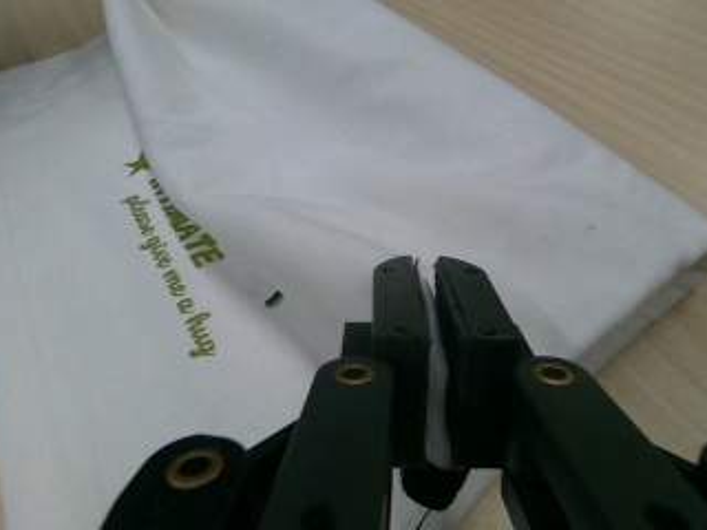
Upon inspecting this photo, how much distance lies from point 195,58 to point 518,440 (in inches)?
8.99

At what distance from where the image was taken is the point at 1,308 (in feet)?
0.64

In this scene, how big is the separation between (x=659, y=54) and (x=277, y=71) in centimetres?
17.3

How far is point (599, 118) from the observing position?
0.632ft

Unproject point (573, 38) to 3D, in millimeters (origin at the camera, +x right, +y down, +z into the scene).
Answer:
(107, -110, 227)

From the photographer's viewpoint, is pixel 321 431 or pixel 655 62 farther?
pixel 655 62

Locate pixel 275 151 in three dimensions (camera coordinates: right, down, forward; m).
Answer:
(-0.031, -0.045, 0.191)

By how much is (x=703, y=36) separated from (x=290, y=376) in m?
0.24

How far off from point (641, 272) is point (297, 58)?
165mm

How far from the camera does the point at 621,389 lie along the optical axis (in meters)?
0.13

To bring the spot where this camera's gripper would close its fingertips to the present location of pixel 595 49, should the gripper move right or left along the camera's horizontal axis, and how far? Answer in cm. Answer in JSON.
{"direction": "right", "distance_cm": 9.9}

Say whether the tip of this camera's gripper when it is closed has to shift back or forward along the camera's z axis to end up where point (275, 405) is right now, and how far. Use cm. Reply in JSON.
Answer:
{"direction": "forward", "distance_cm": 3.4}

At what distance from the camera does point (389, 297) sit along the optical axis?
0.292 feet

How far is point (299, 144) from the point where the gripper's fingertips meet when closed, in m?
0.10

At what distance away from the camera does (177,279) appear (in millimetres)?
182

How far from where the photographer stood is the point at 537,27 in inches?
9.35

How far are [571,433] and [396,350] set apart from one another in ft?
0.09

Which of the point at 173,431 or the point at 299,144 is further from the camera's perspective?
the point at 299,144

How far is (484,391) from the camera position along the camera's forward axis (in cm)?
7.6

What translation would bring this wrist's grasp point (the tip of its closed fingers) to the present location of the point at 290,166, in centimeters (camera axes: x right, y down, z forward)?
(-3.9, -4.4, 7.3)

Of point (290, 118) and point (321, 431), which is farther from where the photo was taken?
point (290, 118)

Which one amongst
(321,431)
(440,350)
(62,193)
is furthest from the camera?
(62,193)

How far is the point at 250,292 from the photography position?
0.17 metres

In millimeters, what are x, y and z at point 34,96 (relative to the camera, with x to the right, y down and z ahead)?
(-184, -98, 285)

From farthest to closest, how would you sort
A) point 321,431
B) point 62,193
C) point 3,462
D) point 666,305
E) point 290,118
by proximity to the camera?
point 62,193 > point 290,118 > point 3,462 > point 666,305 > point 321,431

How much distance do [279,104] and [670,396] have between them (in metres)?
0.18

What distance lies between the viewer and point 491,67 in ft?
0.74
